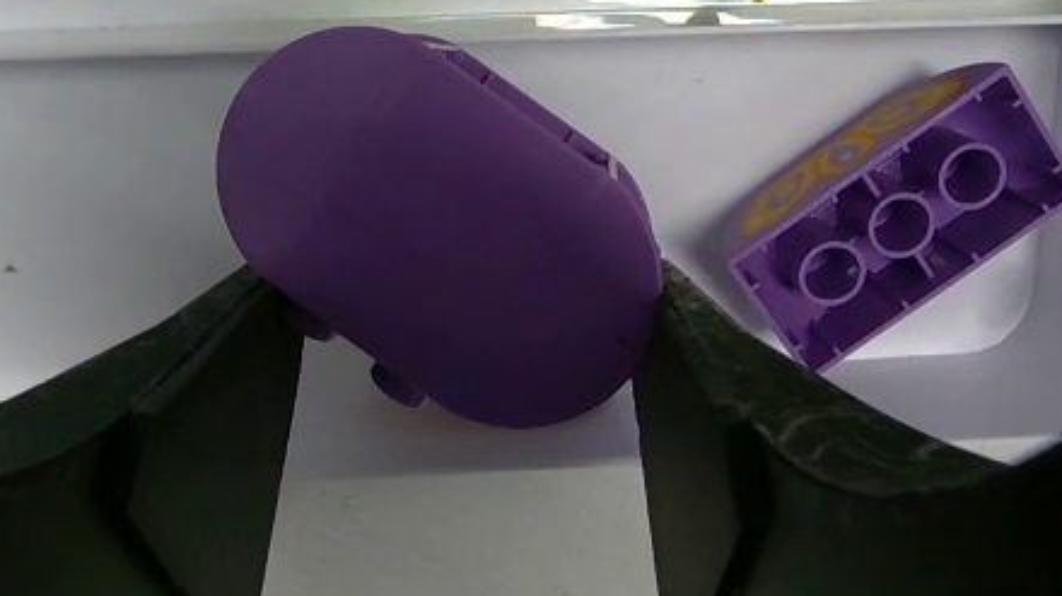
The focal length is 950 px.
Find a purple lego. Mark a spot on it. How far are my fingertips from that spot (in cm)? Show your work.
Where the fingertips would meet: pixel (466, 277), depth ≈ 14.9 cm
Purple lego: pixel (949, 167), depth ≈ 18.2 cm
Forward = object depth - fingertip depth = 18.2 - 14.9 = 3.3 cm
Right of the fingertips ≈ 9.2 cm
Down from the fingertips ≈ -1.7 cm
Straight-line distance = sqrt(forward^2 + right^2 + down^2) = sqrt(3.3^2 + 9.2^2 + (-1.7)^2) = 9.9 cm
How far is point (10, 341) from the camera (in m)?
0.20
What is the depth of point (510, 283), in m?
0.13
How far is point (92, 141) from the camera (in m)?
0.19
